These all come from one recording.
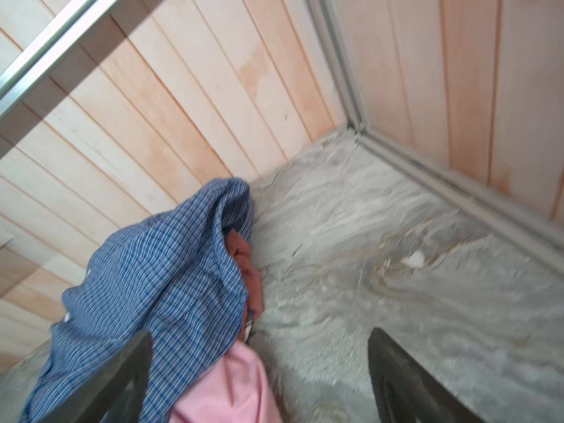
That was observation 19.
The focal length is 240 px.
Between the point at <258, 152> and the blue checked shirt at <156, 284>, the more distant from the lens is the point at <258, 152>.
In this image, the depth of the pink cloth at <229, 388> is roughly 227 millimeters.
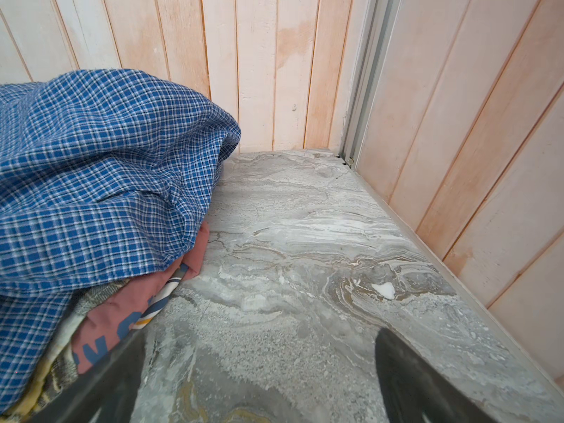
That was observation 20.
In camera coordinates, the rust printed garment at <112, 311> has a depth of 162 millimeters.
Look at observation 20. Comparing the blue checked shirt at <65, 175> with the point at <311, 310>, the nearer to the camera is the blue checked shirt at <65, 175>.
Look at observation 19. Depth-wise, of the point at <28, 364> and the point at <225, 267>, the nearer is the point at <225, 267>.
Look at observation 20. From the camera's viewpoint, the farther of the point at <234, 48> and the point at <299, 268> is the point at <234, 48>.
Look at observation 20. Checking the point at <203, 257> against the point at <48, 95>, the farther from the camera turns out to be the point at <203, 257>.
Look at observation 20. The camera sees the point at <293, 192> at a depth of 366 millimeters.
